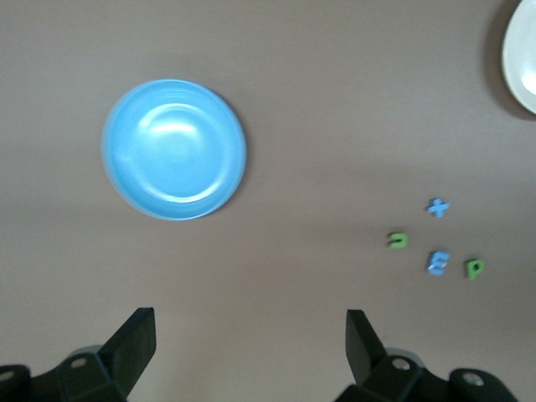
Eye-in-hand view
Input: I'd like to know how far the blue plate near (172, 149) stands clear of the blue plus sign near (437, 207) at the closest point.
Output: 28.9 cm
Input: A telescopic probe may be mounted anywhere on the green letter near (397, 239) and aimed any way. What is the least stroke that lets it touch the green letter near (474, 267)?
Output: 10.6 cm
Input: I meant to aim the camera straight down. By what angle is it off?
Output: 12 deg
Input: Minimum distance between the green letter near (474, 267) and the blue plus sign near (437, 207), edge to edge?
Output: 9.0 cm
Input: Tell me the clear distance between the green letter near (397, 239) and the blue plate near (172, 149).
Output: 24.9 cm
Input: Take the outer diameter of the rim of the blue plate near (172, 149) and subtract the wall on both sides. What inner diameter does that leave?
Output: 18.9 cm
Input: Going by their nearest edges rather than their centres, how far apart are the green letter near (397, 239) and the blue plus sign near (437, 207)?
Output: 5.0 cm
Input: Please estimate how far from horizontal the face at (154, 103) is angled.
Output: 19 deg
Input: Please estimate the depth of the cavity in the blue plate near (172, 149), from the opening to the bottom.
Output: 1.8 cm
